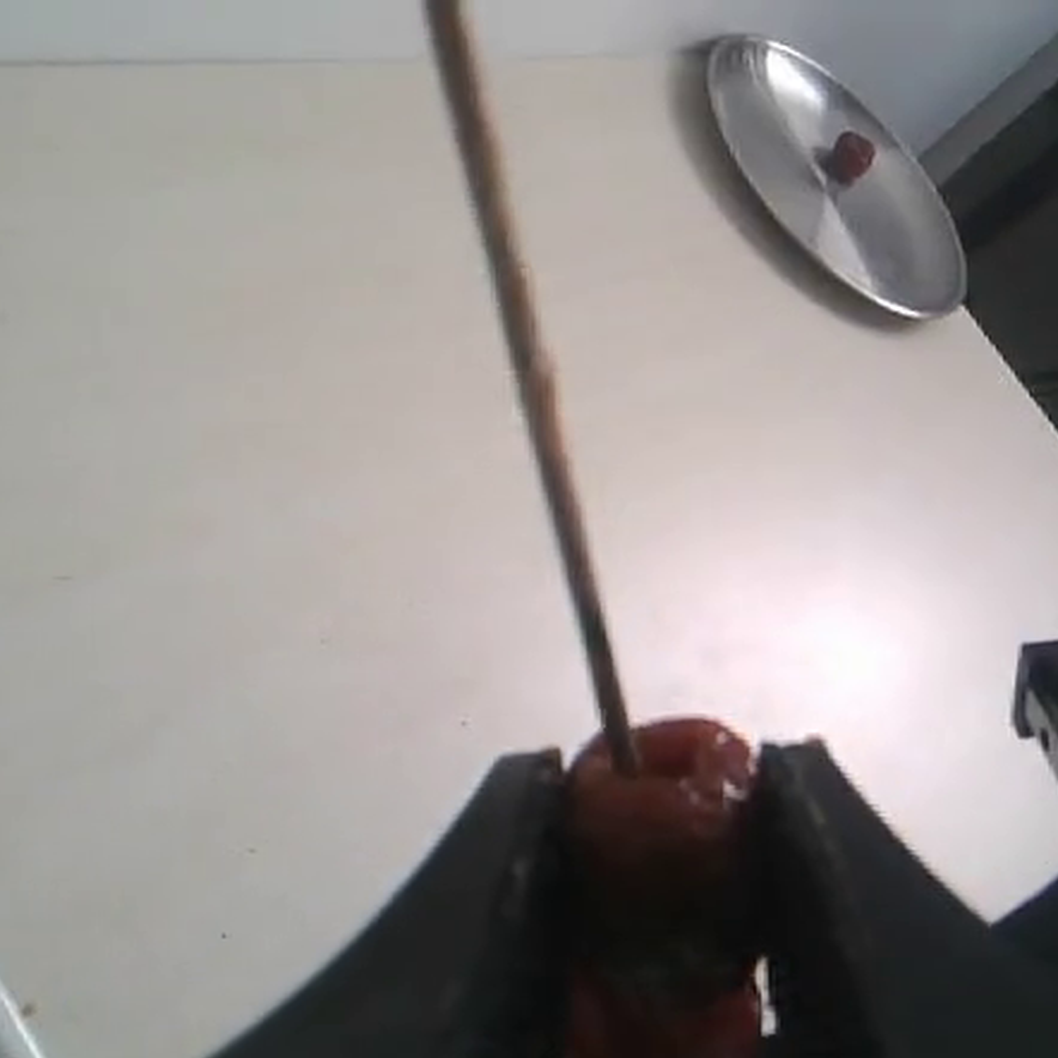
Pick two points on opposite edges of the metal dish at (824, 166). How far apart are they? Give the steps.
Actual size ≈ 19.4 cm
Opposite edges: (712, 55), (959, 302)
Size in pixels = √((959 - 712)² + (302 - 55)²) = 349 px
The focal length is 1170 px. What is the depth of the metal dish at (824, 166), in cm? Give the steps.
Distance = focal length × actual size / size in pixels = 1170 × 19.4 / 349 = 65.0 cm
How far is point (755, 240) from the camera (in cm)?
59.5
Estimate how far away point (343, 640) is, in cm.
32.6
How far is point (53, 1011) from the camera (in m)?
0.240
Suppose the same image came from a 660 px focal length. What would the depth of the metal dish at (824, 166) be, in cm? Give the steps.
Distance = focal length × actual size / size in pixels = 660 × 19.4 / 349 = 36.7 cm
